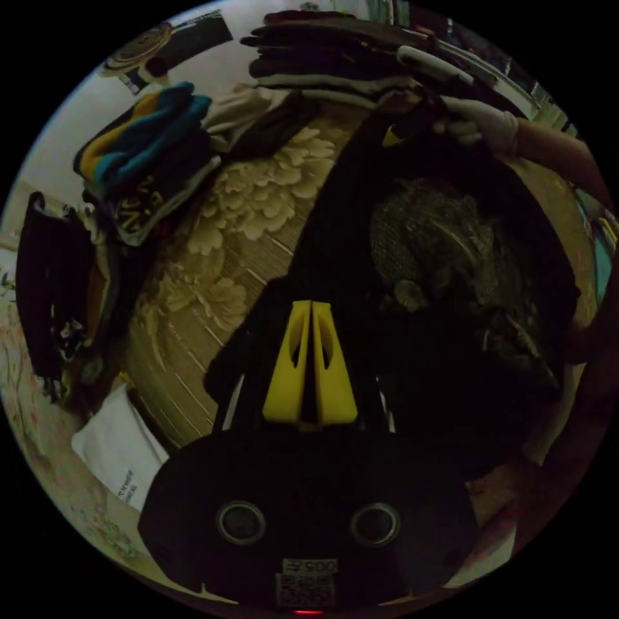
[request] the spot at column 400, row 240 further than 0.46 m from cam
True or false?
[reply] False.
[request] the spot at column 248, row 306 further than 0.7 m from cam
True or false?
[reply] False.
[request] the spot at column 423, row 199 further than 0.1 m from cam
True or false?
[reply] True.
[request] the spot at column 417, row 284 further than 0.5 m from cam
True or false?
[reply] False.
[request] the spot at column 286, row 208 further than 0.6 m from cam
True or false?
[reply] False.
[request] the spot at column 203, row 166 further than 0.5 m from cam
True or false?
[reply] False.
